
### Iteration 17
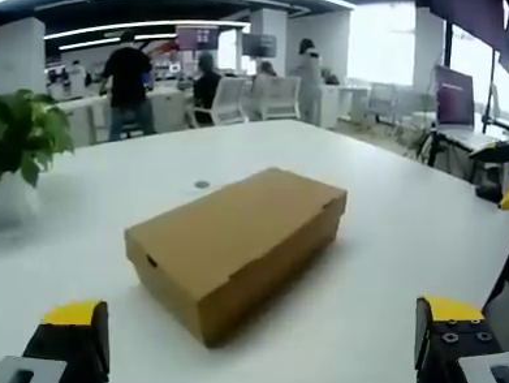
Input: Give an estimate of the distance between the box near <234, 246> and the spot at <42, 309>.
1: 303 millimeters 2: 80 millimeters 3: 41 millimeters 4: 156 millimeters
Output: 1
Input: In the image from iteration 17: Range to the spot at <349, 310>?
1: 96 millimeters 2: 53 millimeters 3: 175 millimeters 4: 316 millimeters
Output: 4
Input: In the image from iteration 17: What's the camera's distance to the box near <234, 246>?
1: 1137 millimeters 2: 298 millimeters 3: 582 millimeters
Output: 2

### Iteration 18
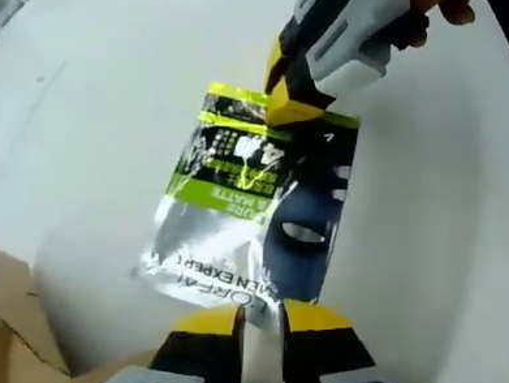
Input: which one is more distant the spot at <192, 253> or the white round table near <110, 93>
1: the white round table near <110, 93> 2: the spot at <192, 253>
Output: 1

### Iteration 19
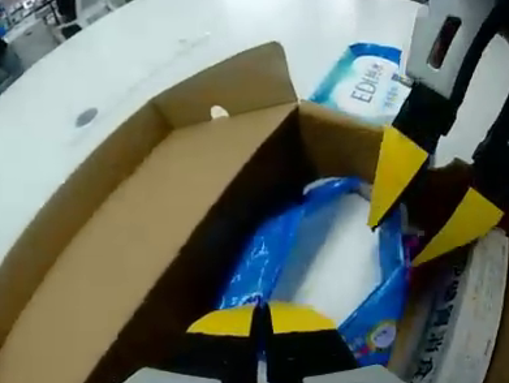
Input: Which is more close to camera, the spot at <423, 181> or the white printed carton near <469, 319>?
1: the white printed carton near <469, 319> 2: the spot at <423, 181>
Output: 1
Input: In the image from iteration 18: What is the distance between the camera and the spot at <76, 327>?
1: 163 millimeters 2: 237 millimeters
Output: 1

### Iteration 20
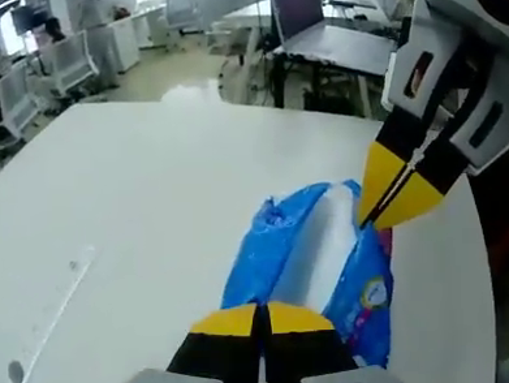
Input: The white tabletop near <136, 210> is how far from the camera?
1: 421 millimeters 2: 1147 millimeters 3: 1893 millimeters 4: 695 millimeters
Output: 1
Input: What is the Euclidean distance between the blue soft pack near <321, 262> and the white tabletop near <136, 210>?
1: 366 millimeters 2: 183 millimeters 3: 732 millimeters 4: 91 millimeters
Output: 1
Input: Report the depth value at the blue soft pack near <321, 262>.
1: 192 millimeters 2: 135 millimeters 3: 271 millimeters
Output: 2
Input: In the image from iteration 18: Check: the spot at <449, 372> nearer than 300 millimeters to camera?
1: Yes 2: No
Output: 1

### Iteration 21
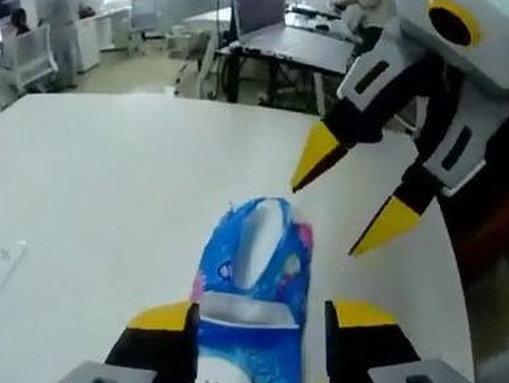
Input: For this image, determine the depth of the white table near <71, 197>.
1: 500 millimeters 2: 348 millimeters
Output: 2

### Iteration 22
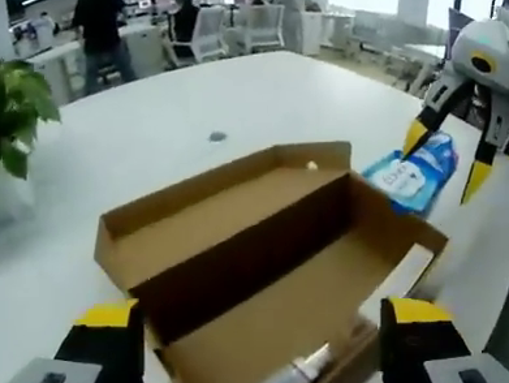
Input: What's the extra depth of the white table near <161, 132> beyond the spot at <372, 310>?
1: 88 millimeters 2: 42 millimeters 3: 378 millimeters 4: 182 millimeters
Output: 3
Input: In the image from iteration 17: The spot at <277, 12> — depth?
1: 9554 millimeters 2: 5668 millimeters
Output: 2
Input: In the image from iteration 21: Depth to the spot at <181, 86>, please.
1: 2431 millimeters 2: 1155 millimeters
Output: 1
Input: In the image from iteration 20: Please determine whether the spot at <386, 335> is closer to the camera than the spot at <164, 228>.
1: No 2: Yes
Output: 2
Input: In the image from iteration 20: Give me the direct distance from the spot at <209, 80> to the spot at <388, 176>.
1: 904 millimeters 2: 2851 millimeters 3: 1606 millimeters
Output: 2
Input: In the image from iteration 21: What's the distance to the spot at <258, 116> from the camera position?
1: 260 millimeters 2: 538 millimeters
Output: 2
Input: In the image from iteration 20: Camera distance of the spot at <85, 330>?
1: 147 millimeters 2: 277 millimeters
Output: 2
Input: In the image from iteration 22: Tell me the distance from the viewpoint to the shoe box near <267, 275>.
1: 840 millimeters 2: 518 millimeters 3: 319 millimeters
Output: 3
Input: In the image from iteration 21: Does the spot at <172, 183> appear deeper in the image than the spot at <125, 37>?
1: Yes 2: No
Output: 2
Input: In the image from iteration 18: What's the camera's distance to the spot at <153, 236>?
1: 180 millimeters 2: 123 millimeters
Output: 1
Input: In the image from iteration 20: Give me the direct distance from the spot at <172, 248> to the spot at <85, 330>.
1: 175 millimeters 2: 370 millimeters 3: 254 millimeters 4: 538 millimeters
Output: 1
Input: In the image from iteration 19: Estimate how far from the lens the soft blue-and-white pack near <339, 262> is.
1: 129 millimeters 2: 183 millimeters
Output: 1
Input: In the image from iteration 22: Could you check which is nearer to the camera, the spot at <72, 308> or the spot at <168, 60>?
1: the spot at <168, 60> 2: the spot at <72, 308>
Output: 2
